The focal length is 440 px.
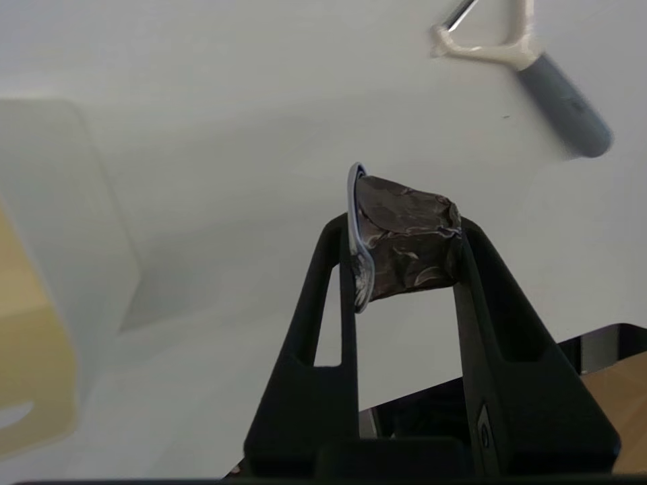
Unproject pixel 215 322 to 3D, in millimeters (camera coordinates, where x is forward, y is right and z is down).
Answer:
(291, -69, 53)

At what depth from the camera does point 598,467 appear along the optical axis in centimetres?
5.7

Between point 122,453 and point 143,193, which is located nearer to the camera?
point 143,193

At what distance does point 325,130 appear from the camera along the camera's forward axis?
26.4 cm

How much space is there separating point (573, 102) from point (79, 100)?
292 mm

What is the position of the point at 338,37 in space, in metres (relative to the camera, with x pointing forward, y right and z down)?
(0.250, 0.009, -0.117)

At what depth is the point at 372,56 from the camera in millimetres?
255

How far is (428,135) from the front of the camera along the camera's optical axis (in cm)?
27.4

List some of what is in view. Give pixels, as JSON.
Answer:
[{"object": "coffee capsule", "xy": [405, 245]}]

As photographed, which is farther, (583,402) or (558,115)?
(558,115)

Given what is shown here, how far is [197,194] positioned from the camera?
265 mm

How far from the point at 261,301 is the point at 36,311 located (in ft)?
0.411

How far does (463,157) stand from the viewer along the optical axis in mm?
282

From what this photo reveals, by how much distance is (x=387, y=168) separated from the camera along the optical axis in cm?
27.7

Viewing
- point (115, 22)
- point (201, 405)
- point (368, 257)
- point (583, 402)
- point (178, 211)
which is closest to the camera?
point (583, 402)

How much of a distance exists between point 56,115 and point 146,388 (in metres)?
0.173

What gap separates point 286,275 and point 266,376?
77 millimetres

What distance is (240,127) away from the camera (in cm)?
25.7
